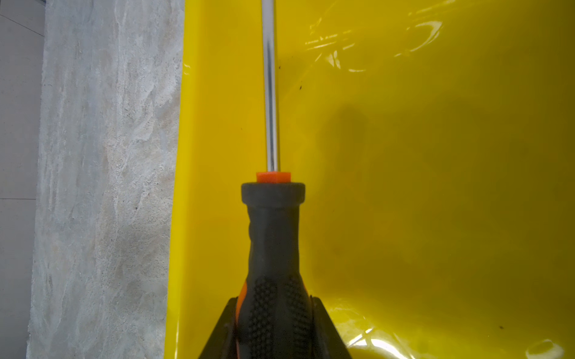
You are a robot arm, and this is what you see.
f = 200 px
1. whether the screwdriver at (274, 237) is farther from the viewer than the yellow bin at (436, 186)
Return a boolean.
False
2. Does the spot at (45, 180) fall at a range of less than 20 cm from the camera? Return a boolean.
False
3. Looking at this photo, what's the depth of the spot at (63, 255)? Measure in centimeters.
30.3 cm
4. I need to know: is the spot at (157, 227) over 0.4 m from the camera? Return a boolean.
False
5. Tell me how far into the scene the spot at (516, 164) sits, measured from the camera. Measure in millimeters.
100 mm
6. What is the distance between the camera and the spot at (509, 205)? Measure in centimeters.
10.0 cm
